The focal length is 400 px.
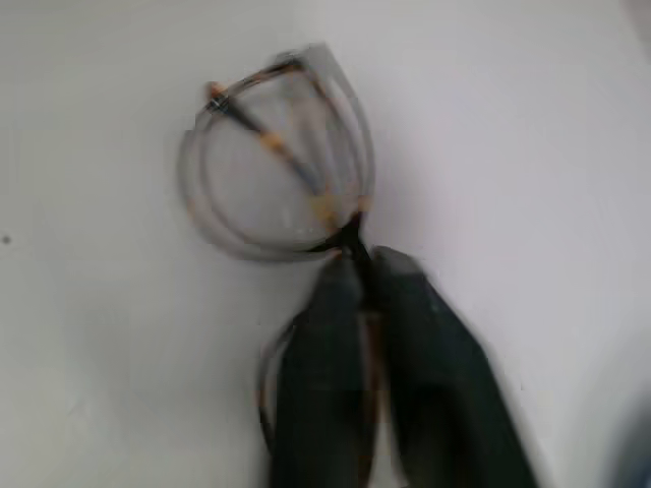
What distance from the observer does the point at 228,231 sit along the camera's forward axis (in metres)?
0.110

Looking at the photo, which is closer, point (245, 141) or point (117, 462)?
point (117, 462)

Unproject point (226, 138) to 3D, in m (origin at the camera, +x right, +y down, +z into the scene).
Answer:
(-0.027, -0.030, 0.116)

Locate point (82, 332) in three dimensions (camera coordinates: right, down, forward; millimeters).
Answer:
(-55, 21, 92)

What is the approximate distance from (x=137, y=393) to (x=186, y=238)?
1.54 inches

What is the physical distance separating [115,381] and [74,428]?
1.2cm

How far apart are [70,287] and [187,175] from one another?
1.57 inches

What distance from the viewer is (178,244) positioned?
104 millimetres

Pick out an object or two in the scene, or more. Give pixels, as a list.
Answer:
- thin wire-framed glasses (274, 163)

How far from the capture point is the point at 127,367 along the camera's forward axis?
9.3cm

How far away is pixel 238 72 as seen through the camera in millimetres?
122

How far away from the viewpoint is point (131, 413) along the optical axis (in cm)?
9.0

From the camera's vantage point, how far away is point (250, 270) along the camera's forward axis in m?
0.108

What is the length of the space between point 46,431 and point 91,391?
0.036 ft

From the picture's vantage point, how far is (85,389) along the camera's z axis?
0.089 meters

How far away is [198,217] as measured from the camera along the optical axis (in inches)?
4.23
